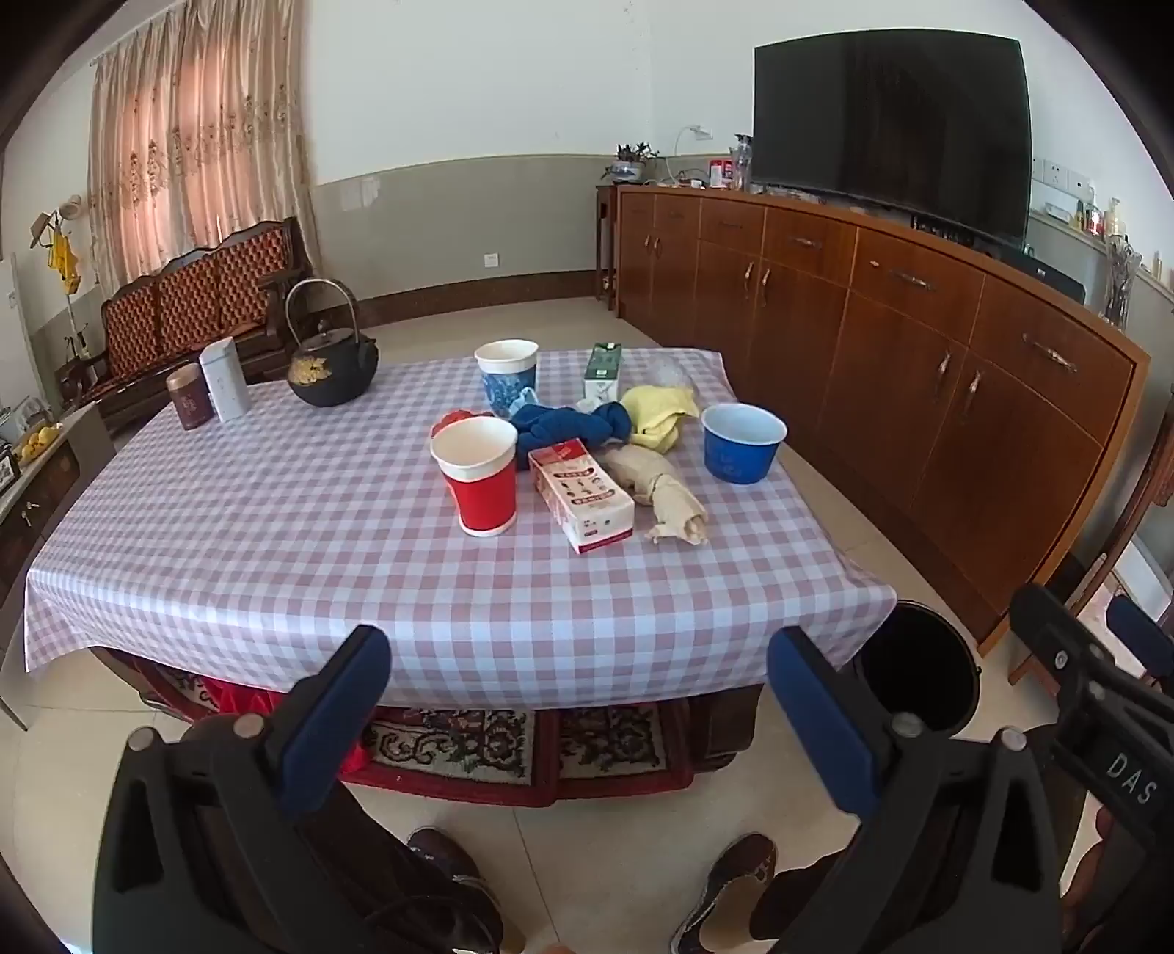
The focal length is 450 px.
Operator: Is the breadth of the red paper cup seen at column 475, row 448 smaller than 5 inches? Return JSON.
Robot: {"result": true}
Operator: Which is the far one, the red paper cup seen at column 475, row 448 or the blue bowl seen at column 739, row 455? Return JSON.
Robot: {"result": "blue bowl"}
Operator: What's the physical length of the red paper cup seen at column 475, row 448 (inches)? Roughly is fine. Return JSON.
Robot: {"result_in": 4}
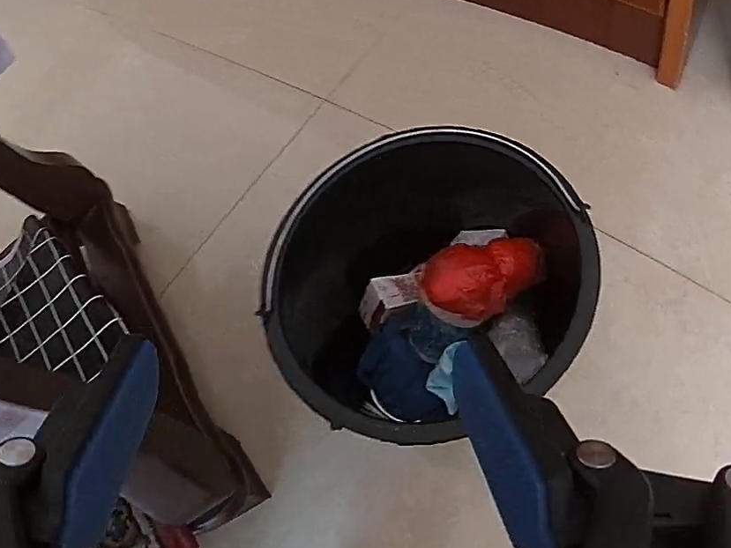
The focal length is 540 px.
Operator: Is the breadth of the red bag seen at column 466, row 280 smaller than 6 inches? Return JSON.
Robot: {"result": true}
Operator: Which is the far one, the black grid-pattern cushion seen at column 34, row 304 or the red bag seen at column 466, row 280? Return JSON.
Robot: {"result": "black grid-pattern cushion"}
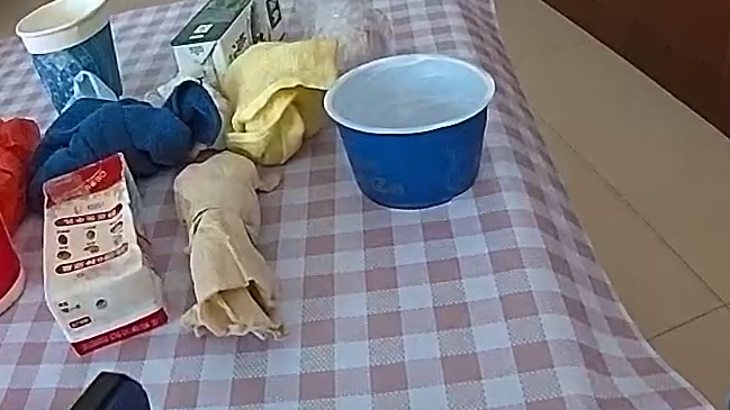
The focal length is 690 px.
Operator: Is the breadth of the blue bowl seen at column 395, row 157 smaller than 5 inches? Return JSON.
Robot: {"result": true}
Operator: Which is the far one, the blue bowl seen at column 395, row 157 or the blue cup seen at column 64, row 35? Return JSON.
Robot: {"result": "blue cup"}
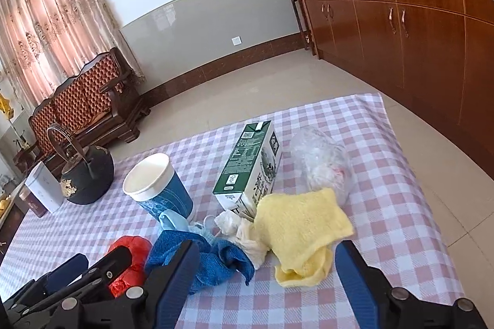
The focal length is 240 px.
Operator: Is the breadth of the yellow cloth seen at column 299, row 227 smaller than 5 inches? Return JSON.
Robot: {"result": true}
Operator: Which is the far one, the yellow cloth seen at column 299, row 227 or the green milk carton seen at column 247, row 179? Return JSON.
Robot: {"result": "green milk carton"}
